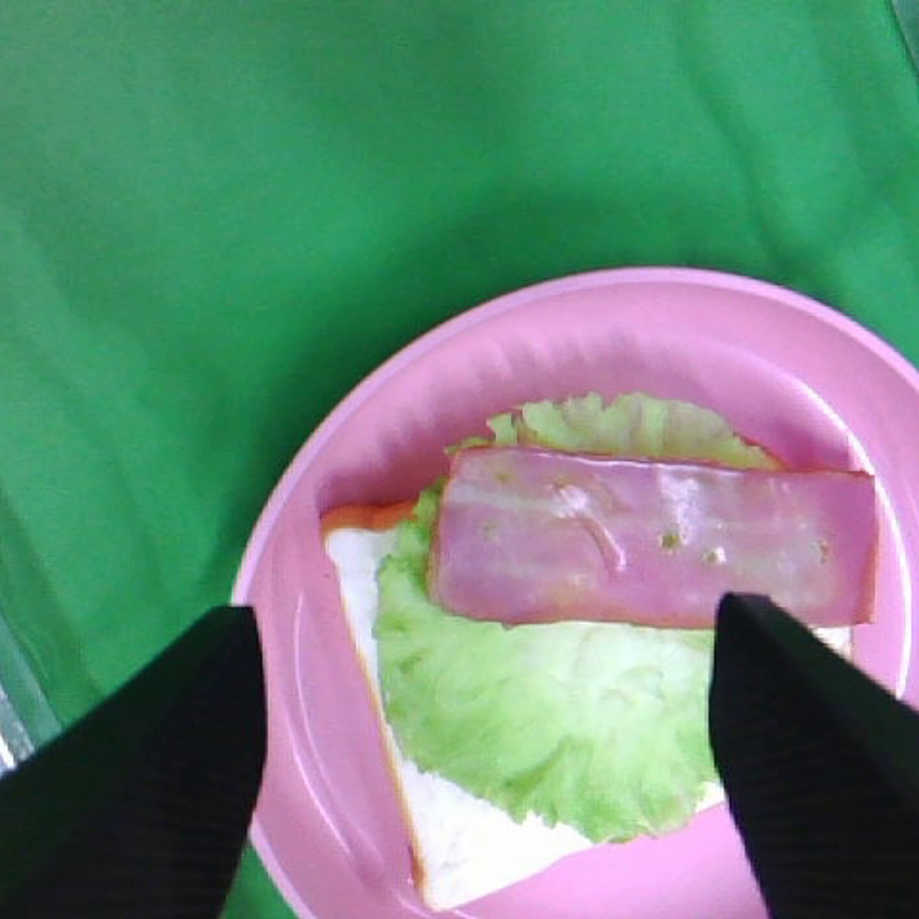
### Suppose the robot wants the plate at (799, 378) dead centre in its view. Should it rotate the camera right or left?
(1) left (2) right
2

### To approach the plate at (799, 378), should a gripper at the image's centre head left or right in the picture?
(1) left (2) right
2

